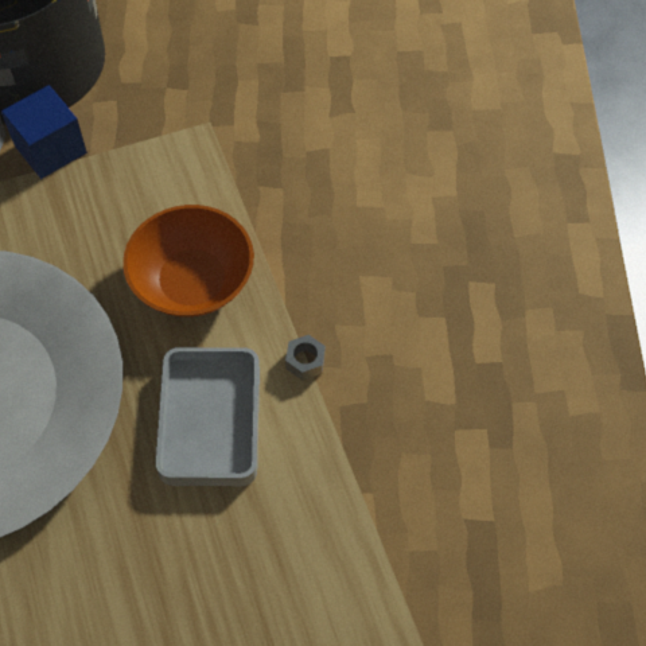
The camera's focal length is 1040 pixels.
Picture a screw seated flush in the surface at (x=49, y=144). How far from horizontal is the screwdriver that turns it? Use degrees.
0

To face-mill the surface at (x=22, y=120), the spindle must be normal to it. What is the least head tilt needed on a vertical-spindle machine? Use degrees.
1

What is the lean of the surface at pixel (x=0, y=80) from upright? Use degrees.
1

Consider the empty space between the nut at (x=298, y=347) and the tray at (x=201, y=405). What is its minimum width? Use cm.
1.8

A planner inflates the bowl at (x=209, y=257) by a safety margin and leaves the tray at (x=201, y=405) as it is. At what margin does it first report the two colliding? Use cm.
2.2

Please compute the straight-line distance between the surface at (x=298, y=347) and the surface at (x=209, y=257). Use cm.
10.2

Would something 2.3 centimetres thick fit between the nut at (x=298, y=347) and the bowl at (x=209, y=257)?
yes

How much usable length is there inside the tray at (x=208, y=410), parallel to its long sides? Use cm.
8.9

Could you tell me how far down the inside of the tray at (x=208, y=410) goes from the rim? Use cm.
1.3

